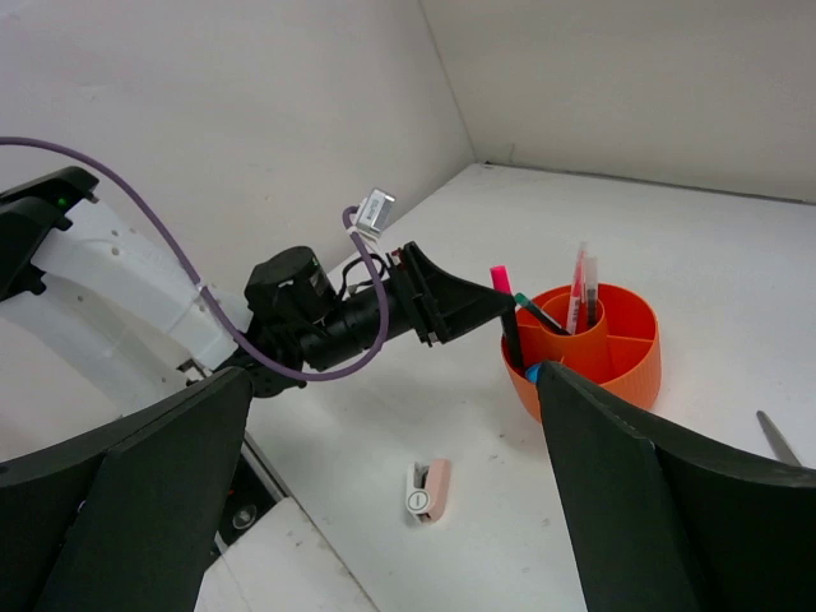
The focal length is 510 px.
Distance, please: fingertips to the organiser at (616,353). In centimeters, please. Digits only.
38.4

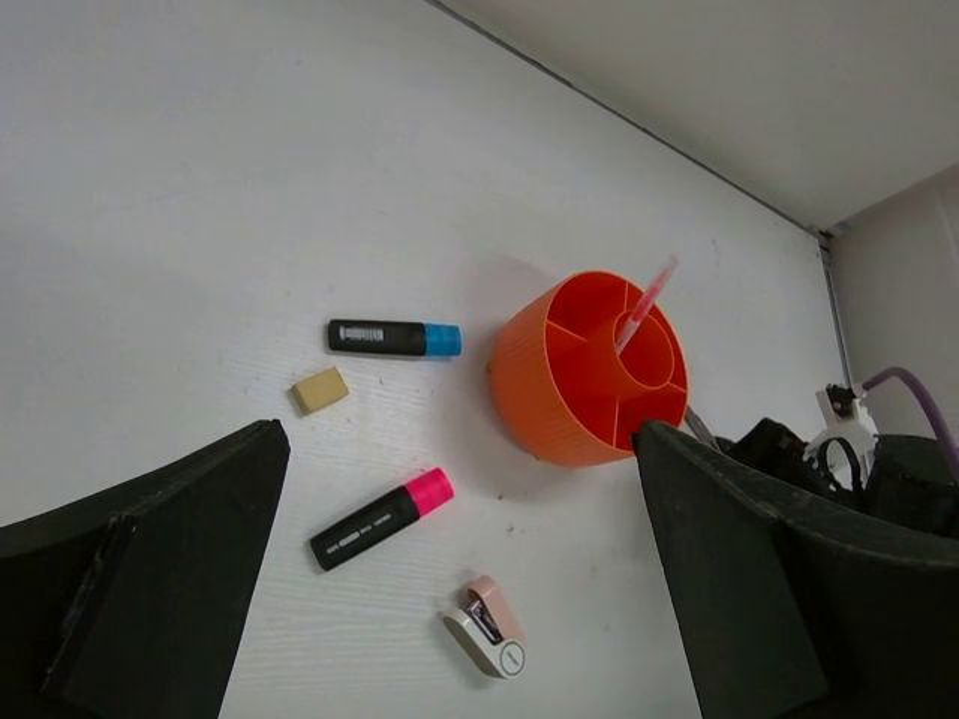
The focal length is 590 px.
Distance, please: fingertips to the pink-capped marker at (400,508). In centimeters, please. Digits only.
26.9

